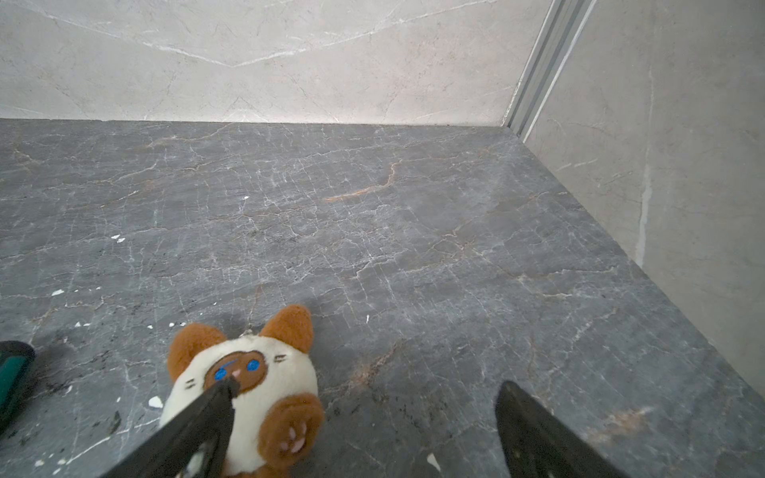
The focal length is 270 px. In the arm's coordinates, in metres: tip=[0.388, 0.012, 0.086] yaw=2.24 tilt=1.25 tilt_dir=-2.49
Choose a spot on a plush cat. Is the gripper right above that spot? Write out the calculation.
Plush cat: pixel (268, 373)
Where the gripper would land: (364, 441)
Offset right in the picture ~ -0.050 m
Offset up in the picture ~ 0.019 m
Picture right, in the arm's axes = (cos(yaw), sin(yaw)) = (cos(2.24), sin(2.24)) = (-0.620, 0.784)
Picture up, in the arm's axes = (-sin(yaw), cos(yaw)) = (-0.784, -0.620)
Move = offset right * picture right + offset up * picture up = -0.050 * (-0.620, 0.784) + 0.019 * (-0.784, -0.620) = (0.016, -0.051) m
Target = tip + move = (0.388, 0.012) + (0.016, -0.051) = (0.404, -0.039) m
Length of the move = sqrt(0.016**2 + (-0.051)**2) = 0.053 m
Lined up (within 0.02 m)? 0.053 >= 0.02, so no
